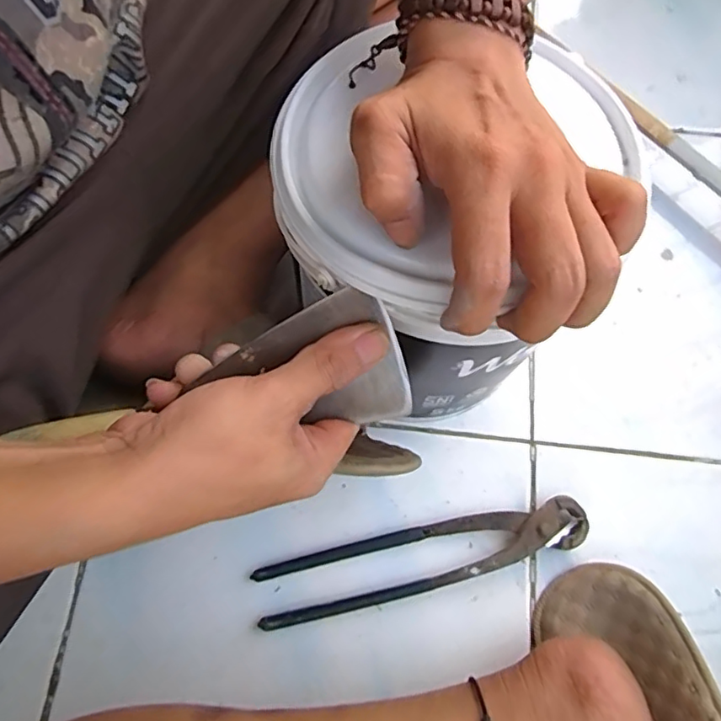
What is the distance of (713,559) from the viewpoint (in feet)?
1.312

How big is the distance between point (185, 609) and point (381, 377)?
0.752ft

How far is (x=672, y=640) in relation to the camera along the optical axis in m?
0.347

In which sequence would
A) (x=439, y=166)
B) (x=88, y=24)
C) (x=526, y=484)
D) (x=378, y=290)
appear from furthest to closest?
1. (x=526, y=484)
2. (x=88, y=24)
3. (x=378, y=290)
4. (x=439, y=166)

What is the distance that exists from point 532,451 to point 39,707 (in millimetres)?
359

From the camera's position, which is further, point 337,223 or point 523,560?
point 523,560

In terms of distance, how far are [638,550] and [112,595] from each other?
0.357 m

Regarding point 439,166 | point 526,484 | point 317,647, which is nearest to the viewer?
point 439,166

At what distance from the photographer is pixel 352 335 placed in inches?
9.78

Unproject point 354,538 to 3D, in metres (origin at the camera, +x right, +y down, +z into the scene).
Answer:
(-0.004, 0.122, 0.393)

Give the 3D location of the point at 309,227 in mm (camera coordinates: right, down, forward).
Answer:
(-23, -59, 254)

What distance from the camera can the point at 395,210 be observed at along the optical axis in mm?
219

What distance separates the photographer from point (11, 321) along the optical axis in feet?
0.914

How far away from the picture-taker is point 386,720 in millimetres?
311

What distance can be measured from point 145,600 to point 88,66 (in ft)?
1.035

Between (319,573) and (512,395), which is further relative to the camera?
(512,395)

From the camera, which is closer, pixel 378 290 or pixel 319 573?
pixel 378 290

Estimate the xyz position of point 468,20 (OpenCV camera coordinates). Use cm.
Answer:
(4.4, -13.8, 23.3)

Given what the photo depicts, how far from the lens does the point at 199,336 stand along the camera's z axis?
0.359m

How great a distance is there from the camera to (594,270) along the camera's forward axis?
20.7 centimetres

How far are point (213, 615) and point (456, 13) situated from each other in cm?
36.6

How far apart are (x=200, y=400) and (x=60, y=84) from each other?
16.1cm

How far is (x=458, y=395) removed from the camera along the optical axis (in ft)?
1.211
